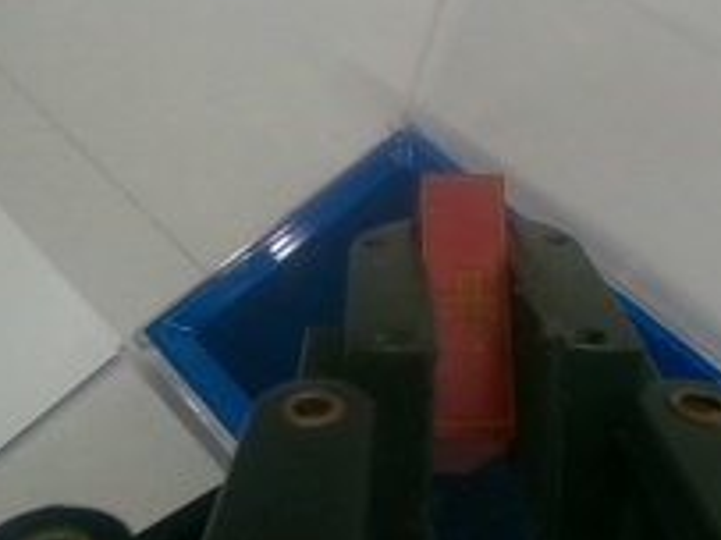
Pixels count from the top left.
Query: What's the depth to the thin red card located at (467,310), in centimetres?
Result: Looks like 9.5 centimetres.
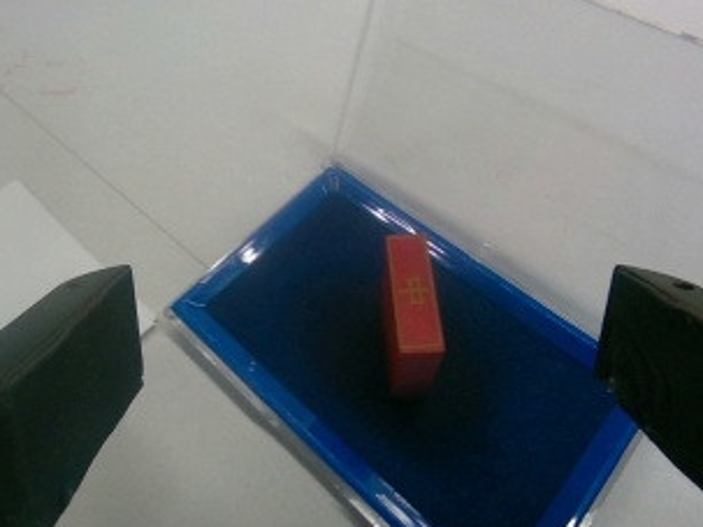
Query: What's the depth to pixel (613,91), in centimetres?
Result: Looks like 23.7 centimetres.
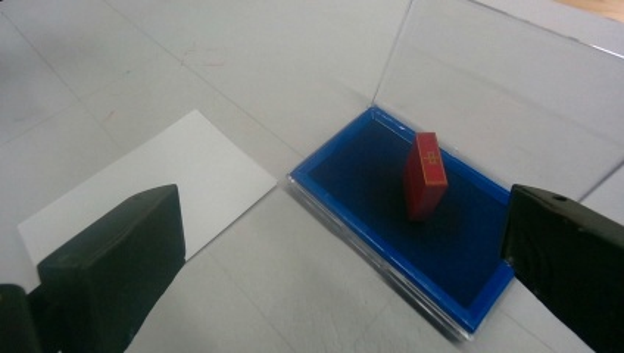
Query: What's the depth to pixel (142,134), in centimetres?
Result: Looks like 25.9 centimetres.
